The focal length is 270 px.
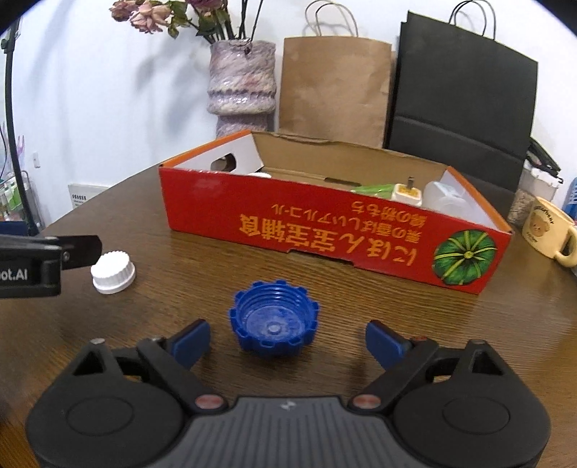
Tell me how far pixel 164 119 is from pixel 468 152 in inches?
27.44

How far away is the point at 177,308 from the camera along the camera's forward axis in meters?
0.178

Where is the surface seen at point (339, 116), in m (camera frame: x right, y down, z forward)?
(0.088, -0.252, 0.414)

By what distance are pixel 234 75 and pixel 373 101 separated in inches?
9.51

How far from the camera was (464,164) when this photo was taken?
35.2cm

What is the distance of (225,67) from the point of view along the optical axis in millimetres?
362

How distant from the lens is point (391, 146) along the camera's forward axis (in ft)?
1.252

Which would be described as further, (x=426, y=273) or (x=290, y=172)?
(x=290, y=172)

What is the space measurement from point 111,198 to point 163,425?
39.5cm

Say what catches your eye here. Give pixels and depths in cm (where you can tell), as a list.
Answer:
- yellow bear mug (547, 232)
- blue cap (274, 323): 15.8 cm

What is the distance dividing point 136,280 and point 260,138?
1.003 feet

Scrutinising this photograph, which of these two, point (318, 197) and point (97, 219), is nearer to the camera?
point (318, 197)

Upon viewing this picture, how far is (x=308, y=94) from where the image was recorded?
41.9 cm

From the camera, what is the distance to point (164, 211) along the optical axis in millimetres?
298

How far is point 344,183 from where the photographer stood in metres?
0.406

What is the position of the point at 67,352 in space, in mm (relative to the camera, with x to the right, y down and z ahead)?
(-153, 64, 129)

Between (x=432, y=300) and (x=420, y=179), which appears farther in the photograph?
(x=420, y=179)

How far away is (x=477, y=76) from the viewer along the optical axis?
266 mm
